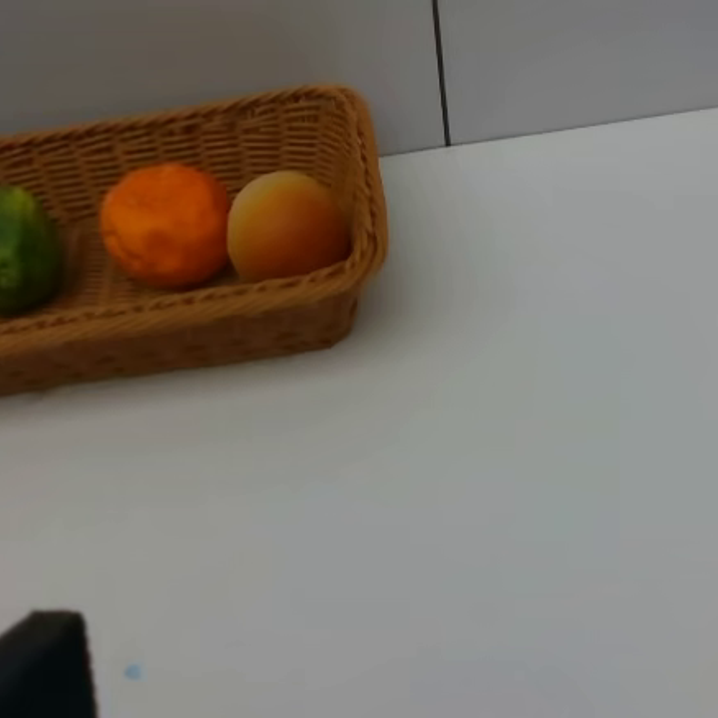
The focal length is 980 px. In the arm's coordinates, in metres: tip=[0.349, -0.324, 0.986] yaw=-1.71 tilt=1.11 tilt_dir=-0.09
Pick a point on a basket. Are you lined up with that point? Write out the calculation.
Basket: pixel (109, 327)
Spot straight below the gripper: below the picture
Error right in the picture ≈ -0.170 m
Error up in the picture ≈ 0.293 m
Picture right, in the arm's axes = (cos(yaw), sin(yaw)) = (cos(-1.71), sin(-1.71)) = (-0.139, -0.990)
Picture up, in the arm's axes = (-sin(yaw), cos(yaw)) = (0.990, -0.139)
Move = error right · picture right + error up · picture up = -0.170 · (-0.139, -0.990) + 0.293 · (0.990, -0.139) = (0.314, 0.128) m
Target = tip + move = (0.349, -0.324) + (0.314, 0.128) = (0.663, -0.196) m
Length of the move = √(0.314² + 0.128²) = 0.339 m
Lined up (within 0.02 m)? 0.339 ≥ 0.02, so no
